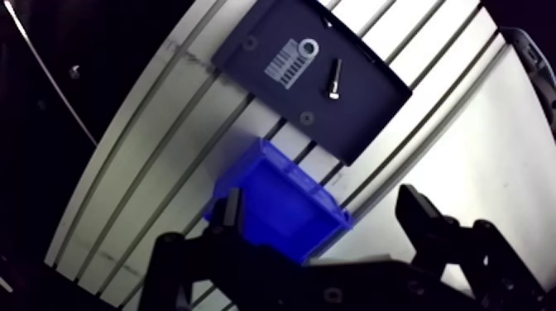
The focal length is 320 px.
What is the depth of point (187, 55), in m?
0.35
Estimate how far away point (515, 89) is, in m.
0.37
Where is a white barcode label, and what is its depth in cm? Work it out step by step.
Location: (294, 57)
Opposite edges: (281, 50), (305, 69)
Size in the image = √((305 - 281)² + (69 - 50)²) = 31 px
Real size ≈ 3.6 cm
Distance = focal length × real size / size in the image = 320 × 3.6 / 31 = 37.2 cm
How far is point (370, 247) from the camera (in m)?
0.46
